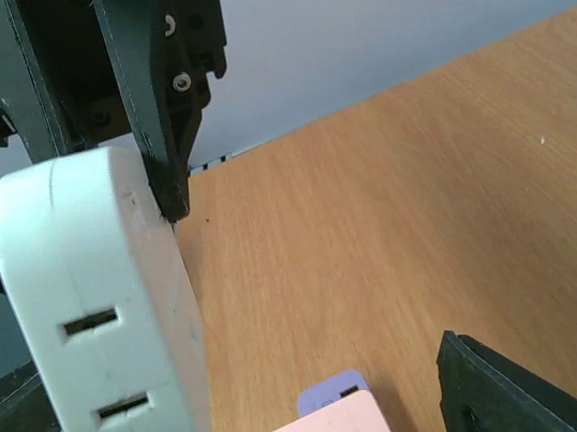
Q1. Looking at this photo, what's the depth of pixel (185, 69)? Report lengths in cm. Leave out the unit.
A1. 14.6

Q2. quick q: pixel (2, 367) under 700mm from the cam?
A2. yes

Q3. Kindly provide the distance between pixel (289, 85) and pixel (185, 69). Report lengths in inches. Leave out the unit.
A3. 19.2

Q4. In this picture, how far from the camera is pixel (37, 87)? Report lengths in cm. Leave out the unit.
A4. 10.0

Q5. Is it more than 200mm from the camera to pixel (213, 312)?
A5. yes

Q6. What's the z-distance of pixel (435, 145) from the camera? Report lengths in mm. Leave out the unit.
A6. 450

